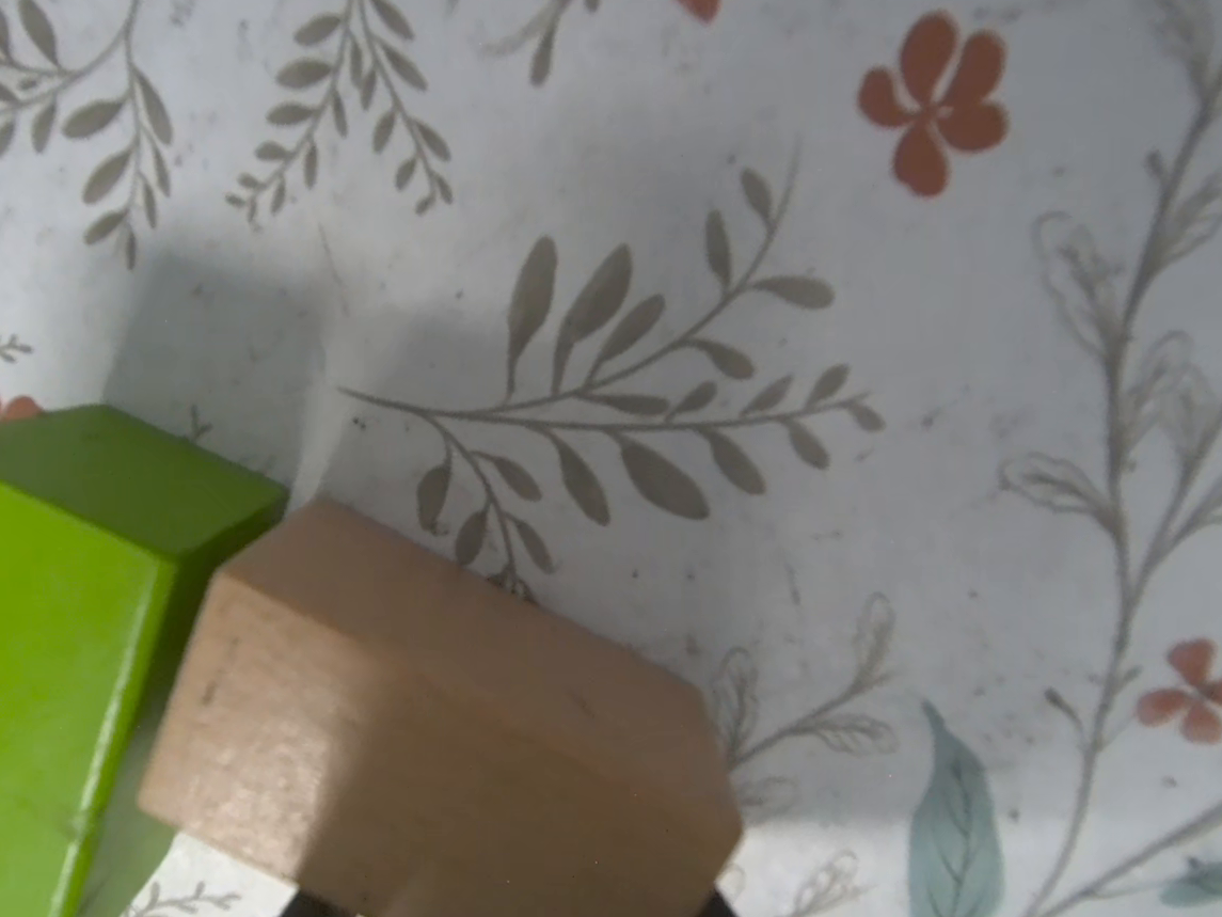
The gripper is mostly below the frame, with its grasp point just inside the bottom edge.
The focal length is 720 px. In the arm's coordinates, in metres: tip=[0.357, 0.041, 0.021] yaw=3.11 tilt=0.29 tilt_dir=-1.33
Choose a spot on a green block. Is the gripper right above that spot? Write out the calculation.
Green block: at (20, 708)
Spot straight below the gripper: (517, 902)
Offset right in the image ≈ -0.053 m
Offset up in the image ≈ 0.031 m
Image right, in the arm's axes = (cos(yaw), sin(yaw)) = (cos(3.11), sin(3.11)) = (-1.000, 0.032)
Image up, in the arm's axes = (-sin(yaw), cos(yaw)) = (-0.032, -1.000)
Move = offset right × image right + offset up × image up = -0.053 × (-1.000, 0.032) + 0.031 × (-0.032, -1.000) = (0.052, -0.033) m
Target = tip + move = (0.357, 0.041) + (0.052, -0.033) = (0.409, 0.008) m
Distance to move = √(0.052² + (-0.033)²) = 0.062 m
Lined up (within 0.02 m)? 0.062 ≥ 0.02, so no
